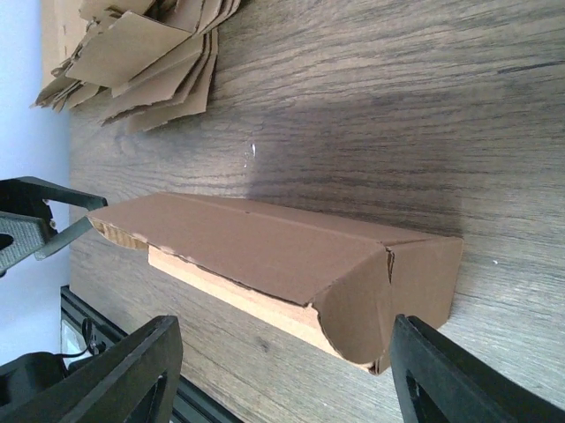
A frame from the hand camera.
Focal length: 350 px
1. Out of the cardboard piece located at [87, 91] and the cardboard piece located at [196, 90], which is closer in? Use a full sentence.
Between the cardboard piece located at [87, 91] and the cardboard piece located at [196, 90], the one that comes first in depth is the cardboard piece located at [196, 90].
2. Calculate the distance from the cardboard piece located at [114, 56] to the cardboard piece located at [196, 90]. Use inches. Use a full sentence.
The cardboard piece located at [196, 90] lies at a distance from the cardboard piece located at [114, 56] of about 4.0 inches.
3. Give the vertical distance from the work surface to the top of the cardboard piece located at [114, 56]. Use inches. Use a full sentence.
The top of the cardboard piece located at [114, 56] is 3.3 inches above the work surface.
